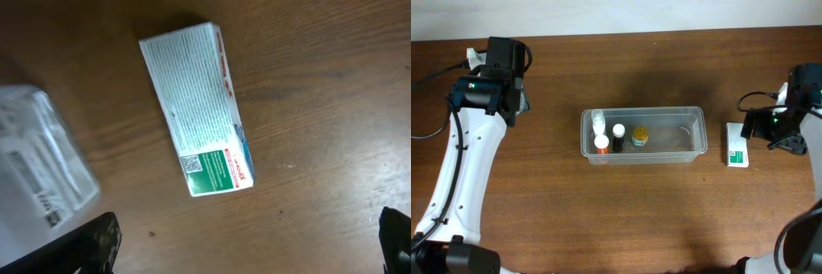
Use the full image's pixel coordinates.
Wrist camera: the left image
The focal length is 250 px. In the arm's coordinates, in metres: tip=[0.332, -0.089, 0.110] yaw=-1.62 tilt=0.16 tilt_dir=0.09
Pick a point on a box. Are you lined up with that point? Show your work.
Box: pixel (200, 108)
Where the gripper would land: (242, 149)
Gap right in the picture ~ -0.030 m
Gap up in the picture ~ 0.031 m
Picture right, in the arm's axes = (cos(yaw), sin(yaw)) = (cos(-1.62), sin(-1.62)) = (-0.049, -0.999)
Picture up, in the arm's axes = (-sin(yaw), cos(yaw)) = (0.999, -0.049)
Move = gap right * picture right + gap up * picture up = -0.030 * (-0.049, -0.999) + 0.031 * (0.999, -0.049) = (0.032, 0.028) m
Goal = tip + move = (0.332, -0.089) + (0.032, 0.028) = (0.364, -0.061) m
Distance to move = sqrt(0.032**2 + 0.028**2) = 0.043 m
Lined up (within 0.02 m)? 0.043 >= 0.02, so no
